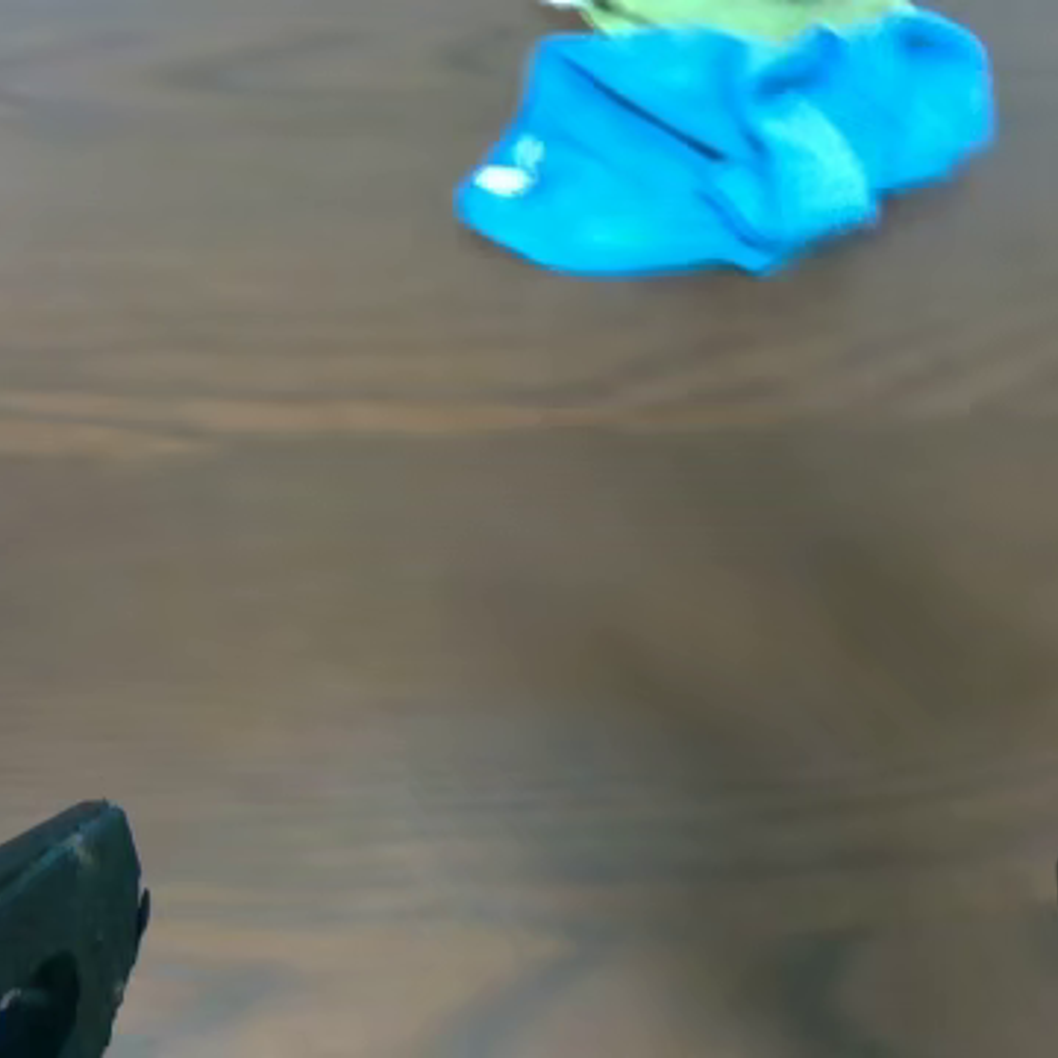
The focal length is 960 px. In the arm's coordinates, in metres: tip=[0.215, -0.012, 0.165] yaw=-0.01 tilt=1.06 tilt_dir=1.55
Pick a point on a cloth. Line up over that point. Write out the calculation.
Cloth: pixel (700, 148)
Where the gripper would land: below the image
Gap right in the image ~ 0.050 m
Gap up in the image ~ 0.342 m
Image right, in the arm's axes = (cos(yaw), sin(yaw)) = (cos(-0.01), sin(-0.01)) = (1.000, -0.010)
Image up, in the arm's axes = (-sin(yaw), cos(yaw)) = (0.010, 1.000)
Move = gap right * image right + gap up * image up = 0.050 * (1.000, -0.010) + 0.342 * (0.010, 1.000) = (0.053, 0.342) m
New position = tip + move = (0.215, -0.012) + (0.053, 0.342) = (0.268, 0.330) m
Length of the move = sqrt(0.053**2 + 0.342**2) = 0.346 m
Already lined up (within 0.02 m)? 0.346 >= 0.02, so no
